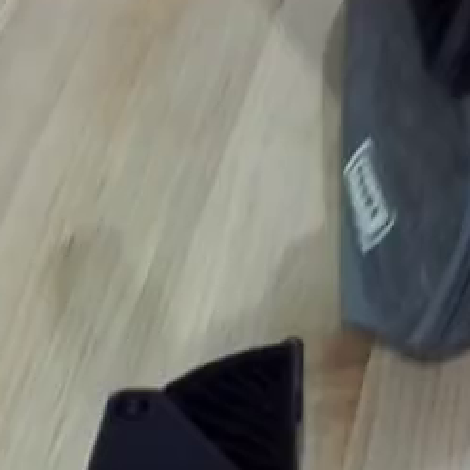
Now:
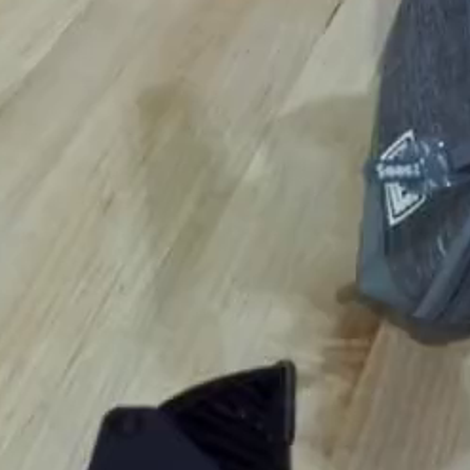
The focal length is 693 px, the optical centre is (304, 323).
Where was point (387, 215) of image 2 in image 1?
[359, 240]
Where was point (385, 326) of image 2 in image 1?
[375, 357]
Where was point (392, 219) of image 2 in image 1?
[366, 244]
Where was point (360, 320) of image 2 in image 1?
[349, 352]
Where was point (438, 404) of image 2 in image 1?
[443, 432]
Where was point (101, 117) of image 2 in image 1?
[48, 143]
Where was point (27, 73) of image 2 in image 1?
out of view
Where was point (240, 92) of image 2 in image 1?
[194, 94]
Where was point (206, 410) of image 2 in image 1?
on the gripper
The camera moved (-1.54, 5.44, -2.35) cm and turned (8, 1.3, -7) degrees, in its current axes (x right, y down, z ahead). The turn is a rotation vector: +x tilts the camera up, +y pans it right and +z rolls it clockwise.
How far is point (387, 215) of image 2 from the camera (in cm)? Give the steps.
In image 1: (359, 240)
Lens distortion: small
With the camera's turn undone = (359, 240) rotated by (-8, -1.3, 7) degrees = (347, 343)
Shift in y = 343 - 215 = 128 px
Pixels from centre = 343 - 323 = 20 px
Depth = (focal length * move down - pixels from centre * move ahead) / shift = (693 * 5.44 - 20 * (-2.35)) / 128 = (3769.92 - (-47)) / 128 = 3816.92 / 128 = 29.8 cm
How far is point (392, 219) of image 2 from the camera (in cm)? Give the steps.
In image 1: (366, 244)
Lens distortion: small
With the camera's turn undone = (366, 244) rotated by (-8, -1.3, 7) degrees = (353, 348)
Shift in y = 348 - 219 = 129 px
Pixels from centre = 348 - 323 = 25 px
Depth = (focal length * move down - pixels from centre * move ahead) / shift = (693 * 5.44 - 25 * (-2.35)) / 129 = (3769.92 - (-58.75)) / 129 = 3828.67 / 129 = 29.7 cm
